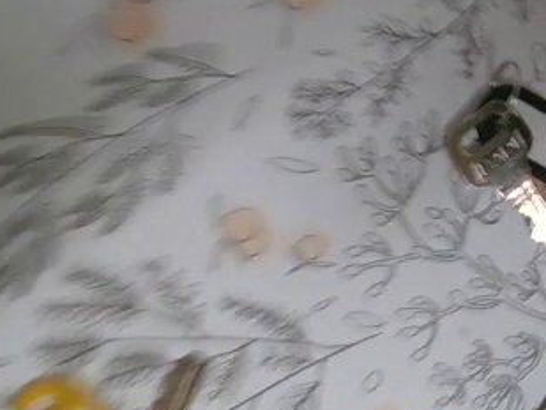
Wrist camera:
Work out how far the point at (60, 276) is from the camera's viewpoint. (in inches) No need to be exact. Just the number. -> 7
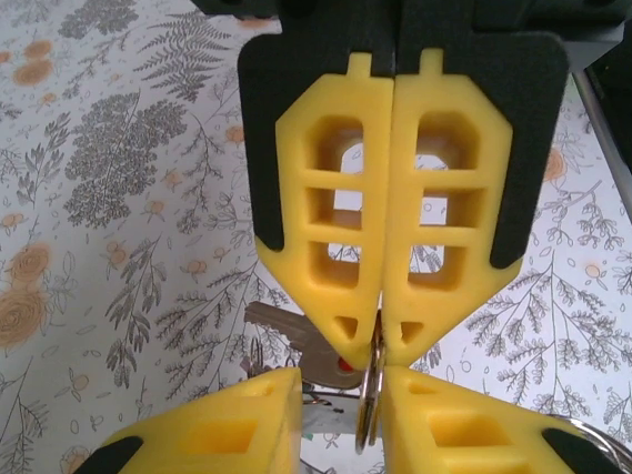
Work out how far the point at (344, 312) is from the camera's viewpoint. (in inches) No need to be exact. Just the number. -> 3
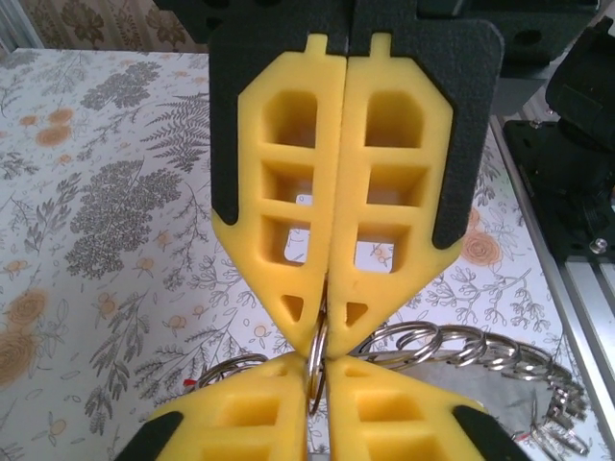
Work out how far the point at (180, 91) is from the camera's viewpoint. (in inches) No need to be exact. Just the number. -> 20
